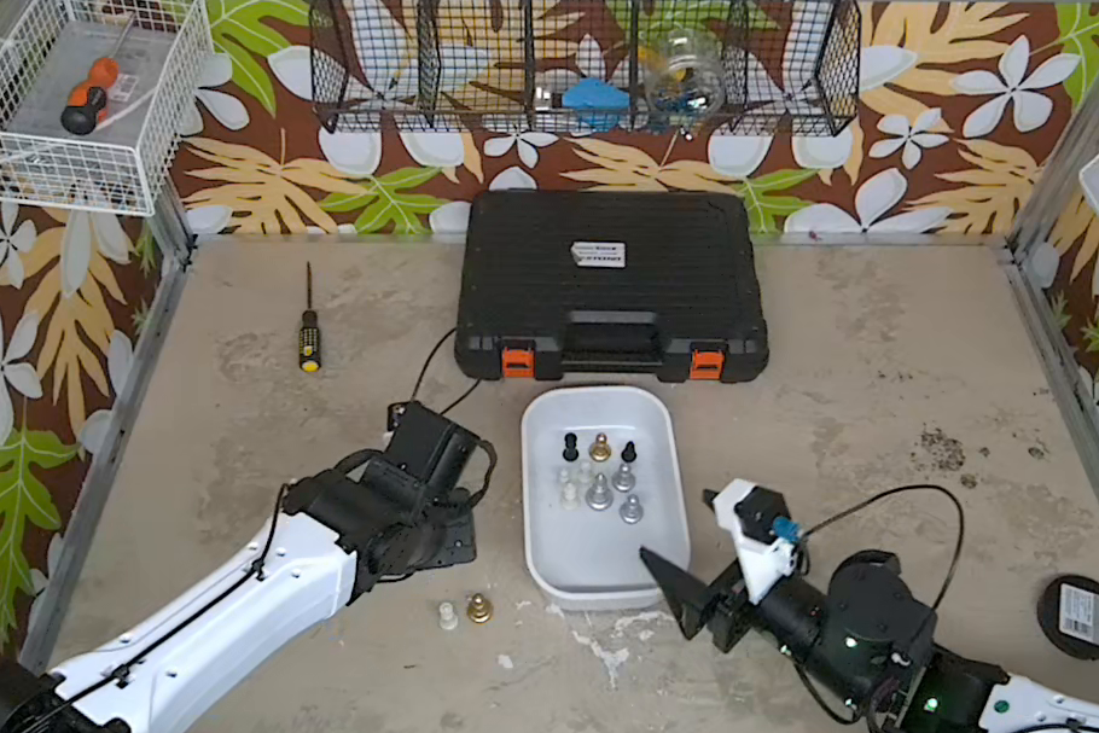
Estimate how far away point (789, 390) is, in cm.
107.5
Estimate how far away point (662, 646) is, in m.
0.884
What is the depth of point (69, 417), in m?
1.009
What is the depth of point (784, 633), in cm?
68.0
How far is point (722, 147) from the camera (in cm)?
115.5
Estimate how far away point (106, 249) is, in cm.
109.0
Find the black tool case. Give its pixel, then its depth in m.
(595, 281), 1.107 m
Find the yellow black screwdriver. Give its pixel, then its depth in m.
(309, 327), 1.112 m
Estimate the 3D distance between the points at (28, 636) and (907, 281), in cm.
114.4
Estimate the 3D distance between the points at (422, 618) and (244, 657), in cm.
40.0
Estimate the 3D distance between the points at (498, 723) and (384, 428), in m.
0.361
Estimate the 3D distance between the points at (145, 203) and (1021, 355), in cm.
102.9
